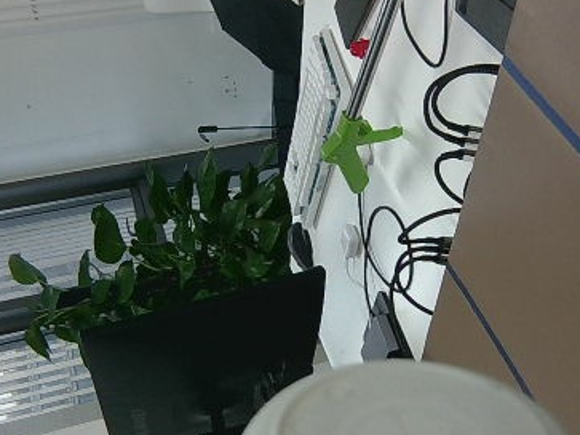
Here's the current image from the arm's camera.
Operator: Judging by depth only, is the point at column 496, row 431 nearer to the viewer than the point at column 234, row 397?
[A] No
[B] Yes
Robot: B
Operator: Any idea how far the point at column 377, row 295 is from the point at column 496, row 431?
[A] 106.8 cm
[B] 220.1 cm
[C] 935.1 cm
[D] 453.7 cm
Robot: A
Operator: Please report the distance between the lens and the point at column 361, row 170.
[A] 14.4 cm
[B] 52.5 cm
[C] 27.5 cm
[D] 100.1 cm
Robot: D
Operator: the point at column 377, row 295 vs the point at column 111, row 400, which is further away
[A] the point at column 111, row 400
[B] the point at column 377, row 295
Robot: B
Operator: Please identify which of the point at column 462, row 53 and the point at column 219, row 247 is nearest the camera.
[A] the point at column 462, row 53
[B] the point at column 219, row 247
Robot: A
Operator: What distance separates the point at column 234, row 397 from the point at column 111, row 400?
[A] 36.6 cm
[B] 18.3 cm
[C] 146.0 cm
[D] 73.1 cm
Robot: B
